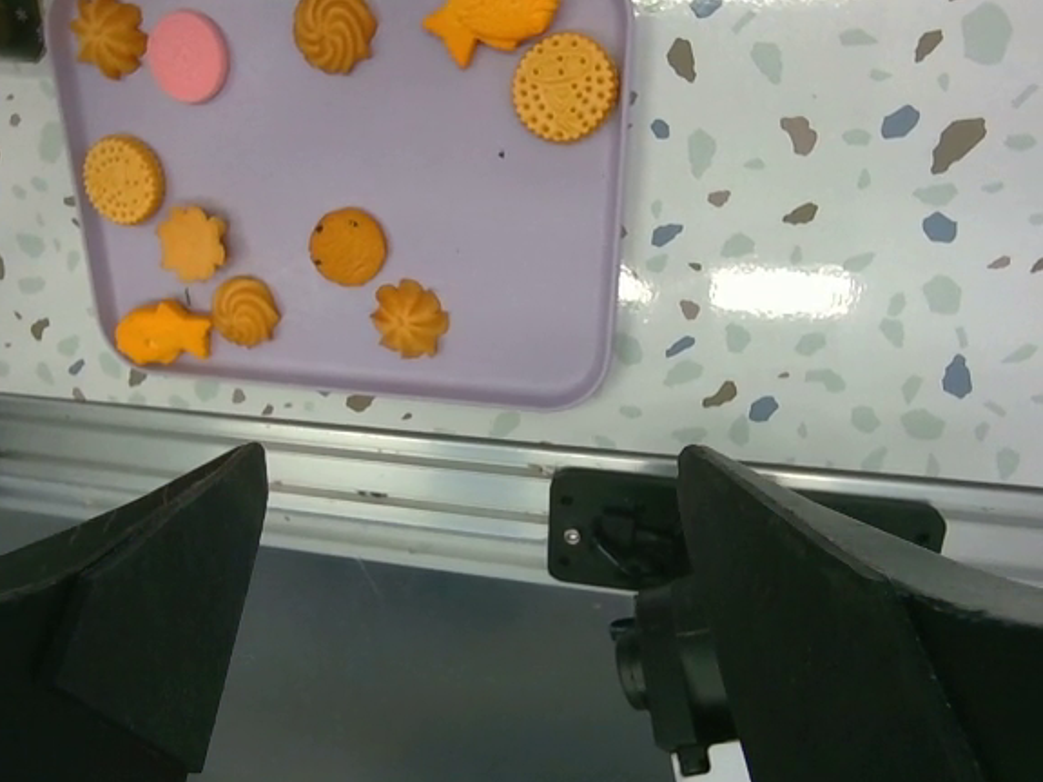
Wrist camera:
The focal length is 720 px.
Taking x to grow rightward, would the offset dx = x_centre - x_object for the pink cookie be negative or positive?
Answer: positive
Which way, left or right, should you tell someone standing in front of the camera and facing it to turn so the pink cookie is straight ahead?
Answer: right
